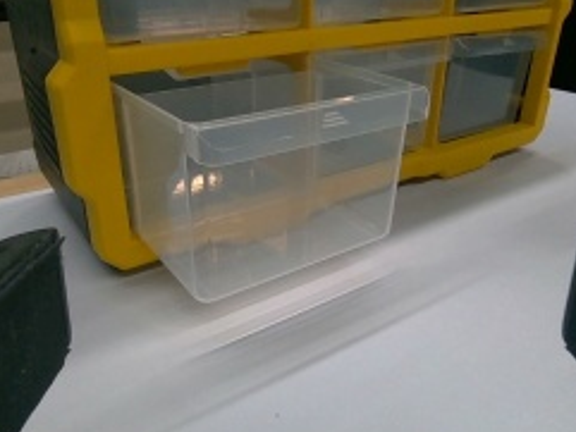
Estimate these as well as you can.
- greater camera distance (the surface at <342, 390>, the surface at <288, 87>): The surface at <288, 87>.
- estimated 3D distance, the surface at <299, 127> to the surface at <288, 87>: 4 inches.
- distance from camera to the surface at <328, 113>: 8 inches.
